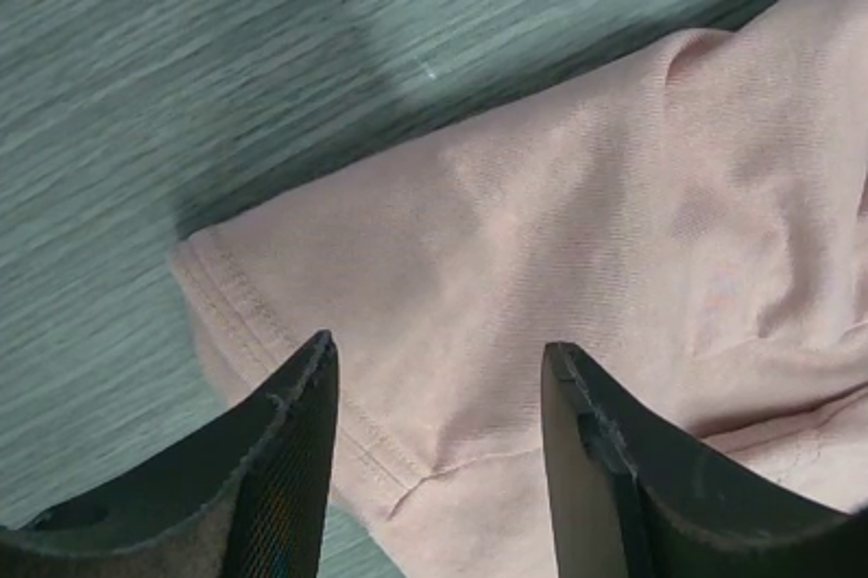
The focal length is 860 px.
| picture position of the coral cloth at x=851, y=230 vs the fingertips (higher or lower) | Higher. |
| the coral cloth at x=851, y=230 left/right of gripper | Right. |
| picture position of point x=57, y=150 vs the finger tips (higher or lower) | Higher. |
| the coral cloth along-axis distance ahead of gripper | 4.0 cm. |
